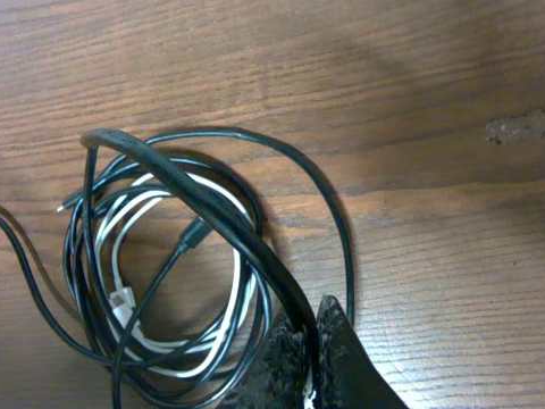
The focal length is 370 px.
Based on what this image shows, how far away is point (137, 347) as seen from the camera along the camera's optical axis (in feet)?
0.789

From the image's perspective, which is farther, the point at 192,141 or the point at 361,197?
the point at 192,141

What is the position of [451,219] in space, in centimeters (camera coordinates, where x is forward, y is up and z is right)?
(20.2, -0.9, 10.2)

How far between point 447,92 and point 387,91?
3.5 centimetres

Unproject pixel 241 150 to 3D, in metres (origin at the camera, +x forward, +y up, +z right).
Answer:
(0.241, 0.035, -0.020)

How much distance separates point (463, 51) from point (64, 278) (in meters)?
0.300

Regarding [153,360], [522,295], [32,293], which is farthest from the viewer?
[32,293]

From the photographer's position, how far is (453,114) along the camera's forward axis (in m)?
0.207

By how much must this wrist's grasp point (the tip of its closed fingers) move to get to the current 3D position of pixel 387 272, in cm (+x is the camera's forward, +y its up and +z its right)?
(11.4, -0.5, 6.0)

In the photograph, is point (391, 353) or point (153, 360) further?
point (153, 360)

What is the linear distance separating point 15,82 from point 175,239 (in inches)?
7.29

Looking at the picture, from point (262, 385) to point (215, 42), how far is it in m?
0.242

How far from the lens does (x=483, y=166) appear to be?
0.200 meters

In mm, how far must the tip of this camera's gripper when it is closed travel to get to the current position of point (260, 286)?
129

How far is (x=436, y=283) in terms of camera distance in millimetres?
200

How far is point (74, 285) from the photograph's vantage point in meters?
0.256

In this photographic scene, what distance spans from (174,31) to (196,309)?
19.2 centimetres

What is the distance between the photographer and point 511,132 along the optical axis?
19.8 cm

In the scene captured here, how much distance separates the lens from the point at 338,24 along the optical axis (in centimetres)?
23.2

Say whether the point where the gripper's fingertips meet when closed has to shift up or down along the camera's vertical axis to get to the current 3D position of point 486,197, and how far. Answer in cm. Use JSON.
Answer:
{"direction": "up", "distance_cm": 3.9}

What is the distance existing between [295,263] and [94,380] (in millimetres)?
157

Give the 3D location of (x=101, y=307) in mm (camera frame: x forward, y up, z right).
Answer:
(250, -68, -112)

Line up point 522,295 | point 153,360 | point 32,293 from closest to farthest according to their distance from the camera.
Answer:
point 522,295
point 153,360
point 32,293

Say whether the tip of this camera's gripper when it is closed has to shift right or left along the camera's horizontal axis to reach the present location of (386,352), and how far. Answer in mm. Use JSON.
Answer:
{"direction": "right", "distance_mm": 58}

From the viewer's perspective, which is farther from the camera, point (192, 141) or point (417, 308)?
point (192, 141)

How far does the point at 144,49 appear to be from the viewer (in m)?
0.269

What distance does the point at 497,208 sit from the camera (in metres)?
0.196
